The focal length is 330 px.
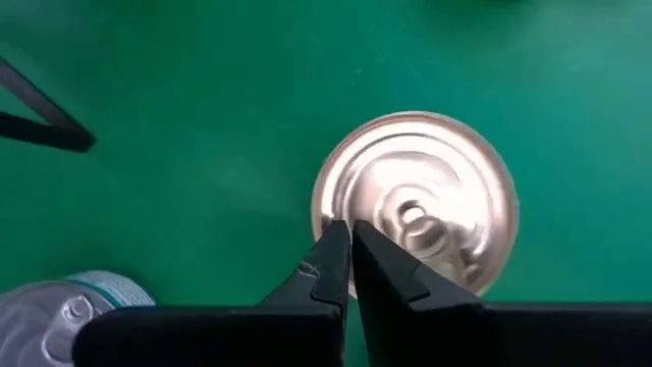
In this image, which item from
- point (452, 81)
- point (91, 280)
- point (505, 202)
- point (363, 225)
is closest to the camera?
point (363, 225)

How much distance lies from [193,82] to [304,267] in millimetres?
166

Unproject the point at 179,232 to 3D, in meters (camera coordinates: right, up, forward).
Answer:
(-0.084, -0.030, 0.191)

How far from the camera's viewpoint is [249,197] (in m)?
0.19

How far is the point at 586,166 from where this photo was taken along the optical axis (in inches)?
7.24

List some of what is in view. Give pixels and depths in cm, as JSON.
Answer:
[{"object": "silver-lidded tin", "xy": [418, 204], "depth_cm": 13.8}]

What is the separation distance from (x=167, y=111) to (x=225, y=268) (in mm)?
99

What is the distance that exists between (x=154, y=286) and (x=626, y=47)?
0.996ft

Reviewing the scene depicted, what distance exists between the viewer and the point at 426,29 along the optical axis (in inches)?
7.63

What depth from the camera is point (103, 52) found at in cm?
20.2

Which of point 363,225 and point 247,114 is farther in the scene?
point 247,114

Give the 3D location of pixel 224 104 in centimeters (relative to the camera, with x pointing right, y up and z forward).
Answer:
(-5.9, 4.5, 19.6)

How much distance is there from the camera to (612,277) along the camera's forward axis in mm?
178

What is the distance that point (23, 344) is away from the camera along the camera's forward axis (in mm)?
159

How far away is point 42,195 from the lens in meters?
0.20

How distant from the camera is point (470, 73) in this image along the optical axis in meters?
0.19

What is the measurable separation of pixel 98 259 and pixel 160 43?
0.440 ft

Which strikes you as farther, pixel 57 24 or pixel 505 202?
pixel 57 24
